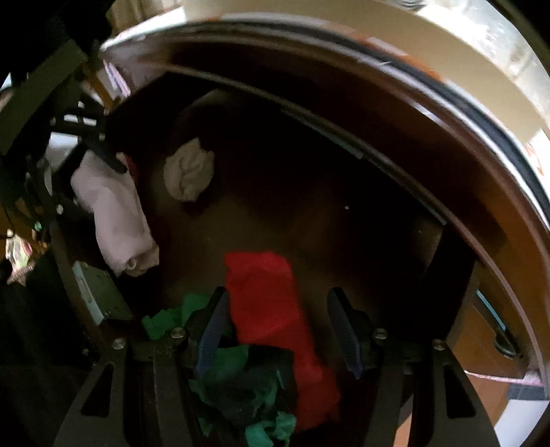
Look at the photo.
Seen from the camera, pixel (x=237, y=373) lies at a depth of 3.9 inches.
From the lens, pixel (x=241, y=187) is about 8.4 inches away.
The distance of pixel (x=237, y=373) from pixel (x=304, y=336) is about 2.0 inches.
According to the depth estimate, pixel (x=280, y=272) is 5.7 inches from the camera.
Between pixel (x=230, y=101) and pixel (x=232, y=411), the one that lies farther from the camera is pixel (x=230, y=101).
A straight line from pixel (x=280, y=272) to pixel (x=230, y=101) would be 10.7 inches long.
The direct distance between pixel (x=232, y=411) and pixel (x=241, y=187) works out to 7.6 inches.
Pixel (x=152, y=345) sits 2.7 inches from the camera.
